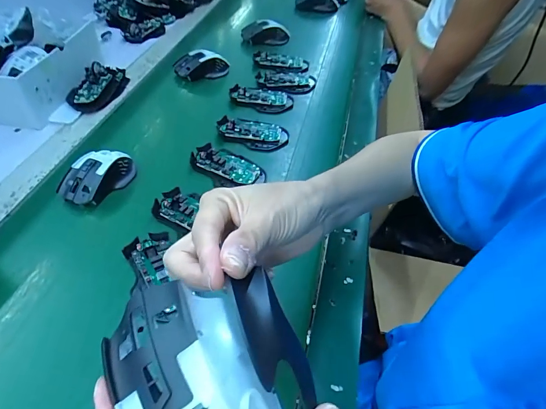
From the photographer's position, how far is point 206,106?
71.7cm

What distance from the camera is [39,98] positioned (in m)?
0.543

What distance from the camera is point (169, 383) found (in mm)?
144

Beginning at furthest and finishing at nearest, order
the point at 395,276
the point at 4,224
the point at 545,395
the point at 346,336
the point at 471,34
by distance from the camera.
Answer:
1. the point at 471,34
2. the point at 395,276
3. the point at 4,224
4. the point at 346,336
5. the point at 545,395

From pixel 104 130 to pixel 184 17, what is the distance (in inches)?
19.20

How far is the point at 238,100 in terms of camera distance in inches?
25.70

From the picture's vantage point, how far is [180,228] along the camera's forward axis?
0.427 metres

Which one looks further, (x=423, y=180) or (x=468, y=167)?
(x=423, y=180)

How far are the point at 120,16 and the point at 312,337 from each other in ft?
2.991

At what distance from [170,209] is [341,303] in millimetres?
235

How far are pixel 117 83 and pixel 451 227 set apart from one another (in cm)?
61.4

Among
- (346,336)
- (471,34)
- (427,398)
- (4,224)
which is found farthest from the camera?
(471,34)

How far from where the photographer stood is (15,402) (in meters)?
0.292

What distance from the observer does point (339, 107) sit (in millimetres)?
683

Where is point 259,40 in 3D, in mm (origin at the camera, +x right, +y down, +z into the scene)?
(-37, -378, 843)

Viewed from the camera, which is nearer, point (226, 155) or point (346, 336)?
point (346, 336)

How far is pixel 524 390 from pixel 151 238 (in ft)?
1.186

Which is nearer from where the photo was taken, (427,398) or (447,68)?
(427,398)

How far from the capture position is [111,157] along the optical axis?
46.9 cm

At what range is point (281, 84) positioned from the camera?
700 mm

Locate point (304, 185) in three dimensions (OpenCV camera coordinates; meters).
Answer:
(0.021, -0.012, 0.240)

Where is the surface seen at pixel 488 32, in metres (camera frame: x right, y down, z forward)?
(0.455, -0.363, 0.829)

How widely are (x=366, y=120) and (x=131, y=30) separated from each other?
1.913 feet
